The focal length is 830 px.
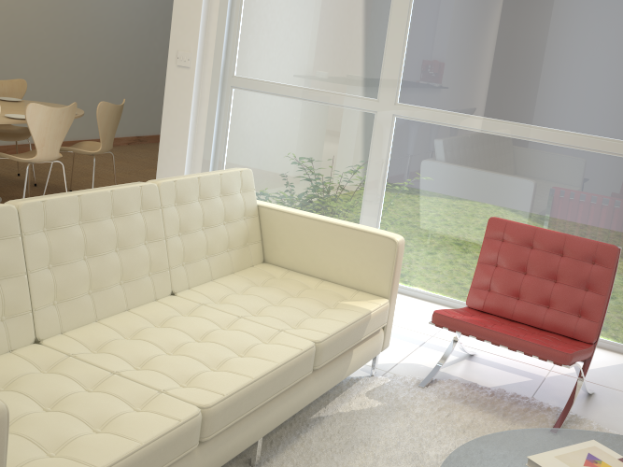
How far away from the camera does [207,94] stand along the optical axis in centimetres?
609

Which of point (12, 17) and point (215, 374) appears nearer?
point (215, 374)

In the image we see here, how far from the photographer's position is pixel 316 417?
368 cm

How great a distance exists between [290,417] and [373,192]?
2336mm

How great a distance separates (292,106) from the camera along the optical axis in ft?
19.2

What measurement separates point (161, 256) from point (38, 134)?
2.96 metres

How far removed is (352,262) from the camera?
410 cm

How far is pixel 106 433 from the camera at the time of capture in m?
2.45

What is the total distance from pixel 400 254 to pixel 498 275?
67 centimetres

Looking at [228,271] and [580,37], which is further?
[580,37]

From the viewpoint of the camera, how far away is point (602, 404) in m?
4.23

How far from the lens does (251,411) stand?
9.66 feet

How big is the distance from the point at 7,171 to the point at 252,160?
306 centimetres

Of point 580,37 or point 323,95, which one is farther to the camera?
point 323,95

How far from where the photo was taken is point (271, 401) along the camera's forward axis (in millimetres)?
3123

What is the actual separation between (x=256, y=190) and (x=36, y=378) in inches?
138

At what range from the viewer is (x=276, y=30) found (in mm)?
5818

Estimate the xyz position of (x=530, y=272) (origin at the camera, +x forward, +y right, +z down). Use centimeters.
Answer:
(430, 114, 20)

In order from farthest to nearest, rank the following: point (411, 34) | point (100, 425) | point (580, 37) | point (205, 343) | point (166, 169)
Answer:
point (166, 169)
point (411, 34)
point (580, 37)
point (205, 343)
point (100, 425)

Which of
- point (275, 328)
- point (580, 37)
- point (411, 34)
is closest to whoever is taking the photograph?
point (275, 328)

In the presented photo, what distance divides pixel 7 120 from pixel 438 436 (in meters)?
4.15

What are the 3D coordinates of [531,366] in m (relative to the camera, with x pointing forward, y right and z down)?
(4.63, 1.23, 0.74)

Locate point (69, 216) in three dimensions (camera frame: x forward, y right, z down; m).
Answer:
(3.14, -0.91, -0.07)
